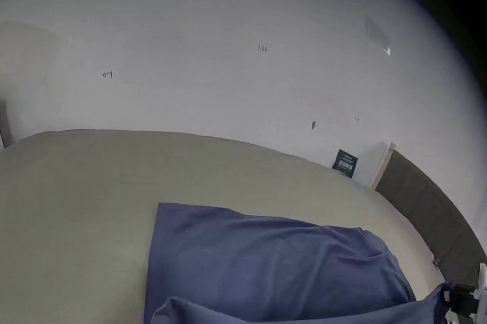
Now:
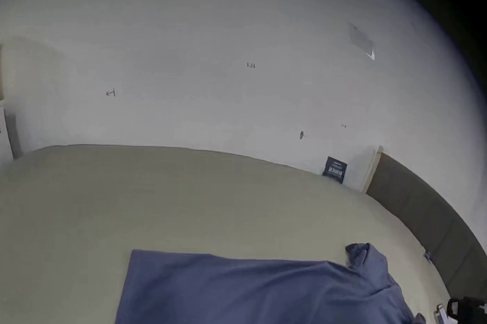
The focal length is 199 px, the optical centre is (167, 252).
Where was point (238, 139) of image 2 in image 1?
[246, 126]
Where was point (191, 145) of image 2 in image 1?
[195, 131]
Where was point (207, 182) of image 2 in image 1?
[213, 174]
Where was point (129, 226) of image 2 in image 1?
[123, 230]
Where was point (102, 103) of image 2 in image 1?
[98, 86]
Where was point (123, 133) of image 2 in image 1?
[121, 117]
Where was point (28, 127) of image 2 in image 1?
[20, 113]
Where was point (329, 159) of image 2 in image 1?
[341, 152]
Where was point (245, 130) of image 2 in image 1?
[253, 117]
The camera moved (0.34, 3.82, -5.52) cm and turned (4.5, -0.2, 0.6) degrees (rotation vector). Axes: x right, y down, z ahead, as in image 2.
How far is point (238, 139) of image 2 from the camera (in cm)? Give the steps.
Same point in image 1: (246, 126)
Lens distortion: too large to triangulate
Depth ≈ 83.6 cm
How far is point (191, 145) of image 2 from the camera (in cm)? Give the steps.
Same point in image 1: (195, 131)
Lens distortion: too large to triangulate
Depth ≈ 88.6 cm
